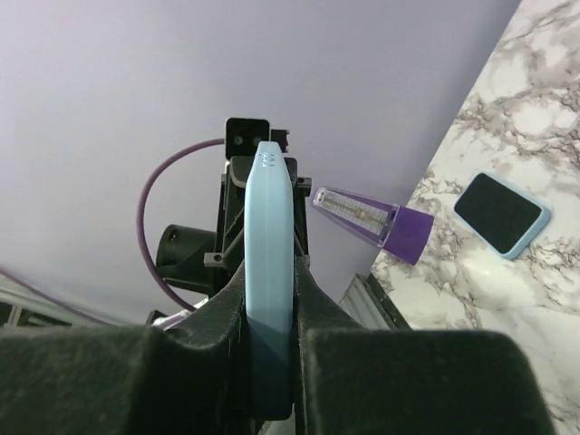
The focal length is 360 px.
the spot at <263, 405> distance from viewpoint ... 0.09 meters
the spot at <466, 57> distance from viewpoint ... 0.68 meters
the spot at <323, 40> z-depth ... 0.65 meters
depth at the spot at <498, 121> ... 0.55 meters
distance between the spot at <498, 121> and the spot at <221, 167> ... 0.48 meters
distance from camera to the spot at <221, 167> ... 0.68 meters
